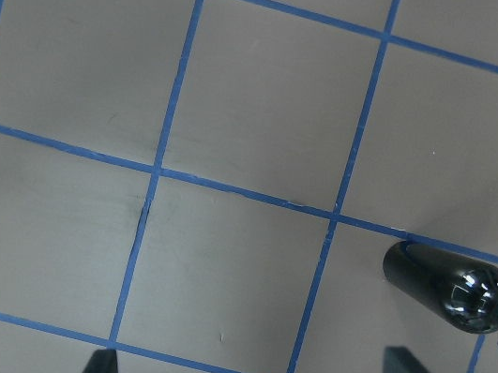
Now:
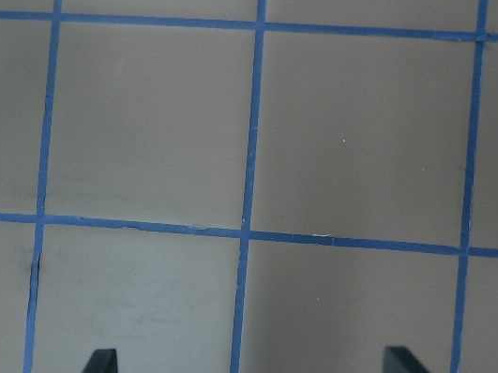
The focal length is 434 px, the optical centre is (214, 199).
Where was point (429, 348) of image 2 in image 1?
[462, 334]
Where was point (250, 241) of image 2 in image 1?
[338, 223]
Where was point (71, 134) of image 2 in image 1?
[198, 99]
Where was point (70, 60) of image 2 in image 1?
[209, 30]
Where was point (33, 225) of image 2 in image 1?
[149, 175]
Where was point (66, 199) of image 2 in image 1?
[183, 157]
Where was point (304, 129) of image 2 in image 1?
[403, 137]
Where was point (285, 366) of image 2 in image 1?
[345, 331]
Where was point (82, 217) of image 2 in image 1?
[195, 176]
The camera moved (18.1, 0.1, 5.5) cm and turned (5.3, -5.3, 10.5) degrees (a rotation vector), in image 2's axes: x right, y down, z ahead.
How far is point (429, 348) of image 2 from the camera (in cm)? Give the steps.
Match in image 1: (462, 334)
Lens distortion: small
Without the rotation = (462, 334) rotated by (-5.3, 5.3, -10.5) degrees = (554, 333)
Shift in x = 554 − 429 = 125 px
Pixels from centre = 554 − 214 = 340 px
Depth = (focal length × move right − pixels from centre × move ahead) / shift = (434 × 18.1 − 340 × 5.5) / 125 = (7855.4 − 1870) / 125 = 5985.4 / 125 = 47.9 cm
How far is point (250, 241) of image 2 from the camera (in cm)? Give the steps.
Match in image 1: (338, 223)
Lens distortion: small
Without the rotation = (338, 223) rotated by (-5.3, 5.3, -10.5) degrees = (390, 237)
Shift in x = 390 − 250 = 140 px
Pixels from centre = 390 − 214 = 176 px
Depth = (focal length × move right − pixels from centre × move ahead) / shift = (434 × 18.1 − 176 × 5.5) / 140 = (7855.4 − 968) / 140 = 6887.4 / 140 = 49.2 cm
